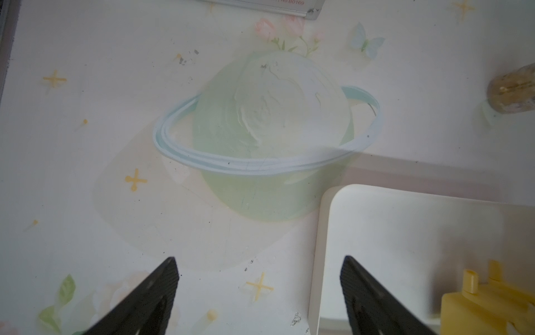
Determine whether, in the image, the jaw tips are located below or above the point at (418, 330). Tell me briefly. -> In the image, the jaw tips are above the point at (418, 330).
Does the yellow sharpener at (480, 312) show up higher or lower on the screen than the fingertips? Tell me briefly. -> The yellow sharpener at (480, 312) is lower in the photo.
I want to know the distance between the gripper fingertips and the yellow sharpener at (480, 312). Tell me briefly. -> Roughly 26.9 cm.
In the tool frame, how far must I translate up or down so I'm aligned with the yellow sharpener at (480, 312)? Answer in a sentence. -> It's 13.2 cm down in the gripper's frame.
